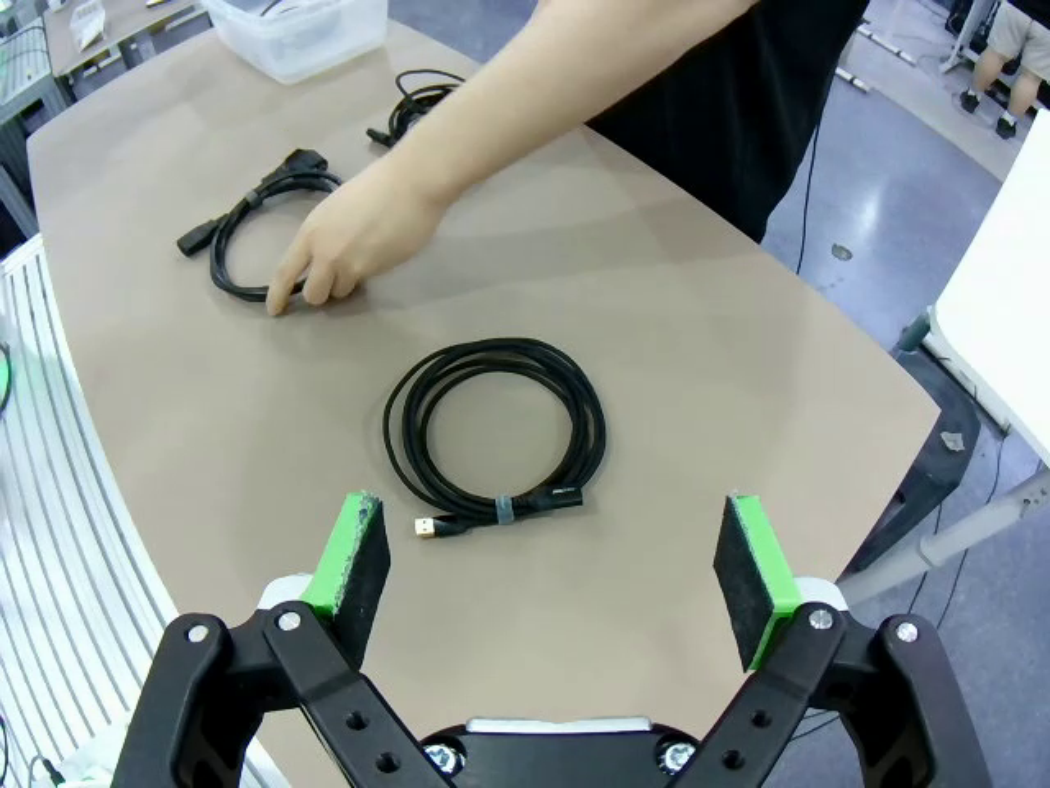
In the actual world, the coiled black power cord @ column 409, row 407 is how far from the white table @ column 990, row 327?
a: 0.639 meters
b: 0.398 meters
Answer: a
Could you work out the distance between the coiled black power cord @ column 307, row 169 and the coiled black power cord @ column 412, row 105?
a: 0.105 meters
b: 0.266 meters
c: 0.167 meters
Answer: c
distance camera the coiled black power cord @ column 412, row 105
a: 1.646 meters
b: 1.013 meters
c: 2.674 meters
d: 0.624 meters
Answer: d
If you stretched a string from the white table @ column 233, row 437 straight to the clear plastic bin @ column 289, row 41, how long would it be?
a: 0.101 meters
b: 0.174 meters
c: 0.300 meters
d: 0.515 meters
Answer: d
